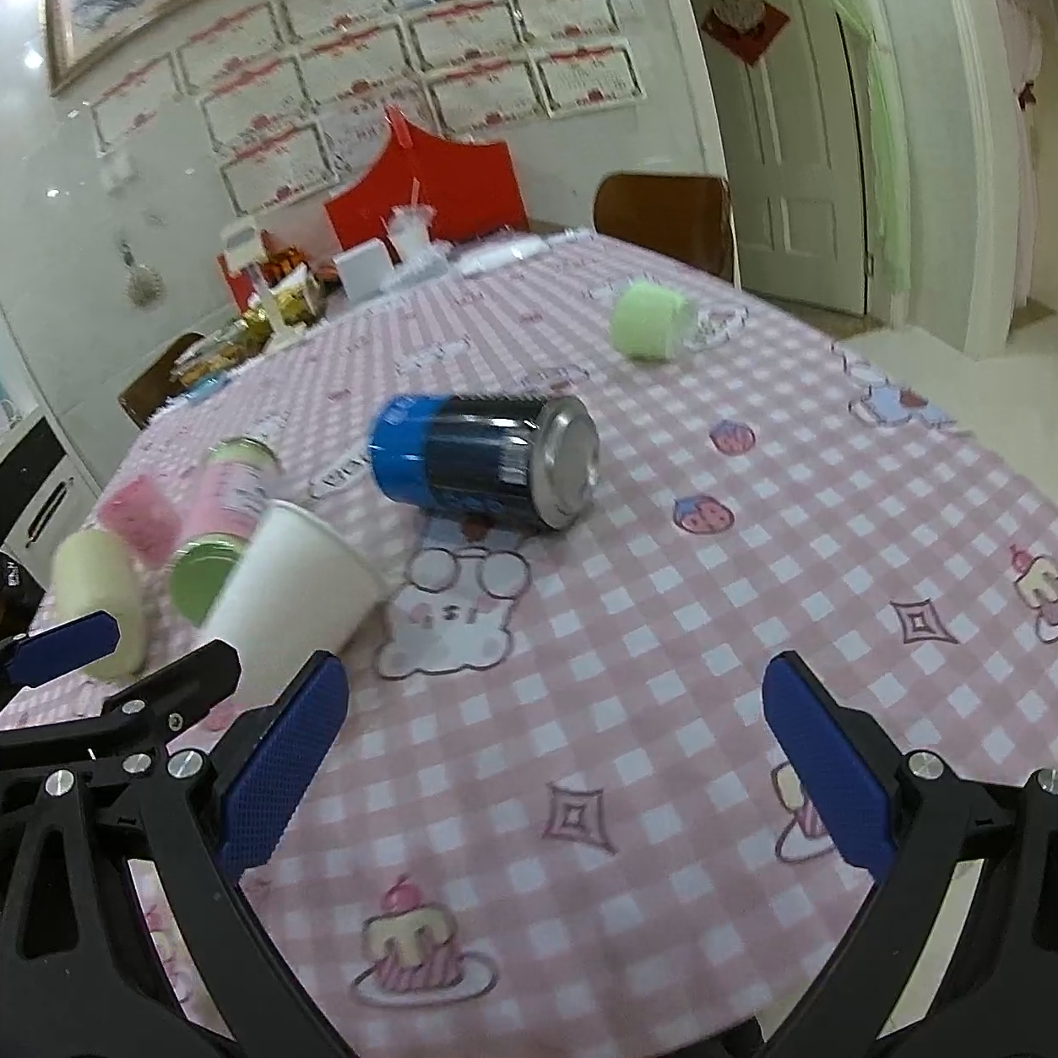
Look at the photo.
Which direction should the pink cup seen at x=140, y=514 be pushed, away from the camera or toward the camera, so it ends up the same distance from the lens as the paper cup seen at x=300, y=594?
toward the camera
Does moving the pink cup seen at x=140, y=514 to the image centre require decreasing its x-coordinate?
no
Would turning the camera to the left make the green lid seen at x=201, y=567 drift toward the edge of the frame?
no
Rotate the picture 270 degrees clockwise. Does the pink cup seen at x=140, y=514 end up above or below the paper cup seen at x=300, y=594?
below
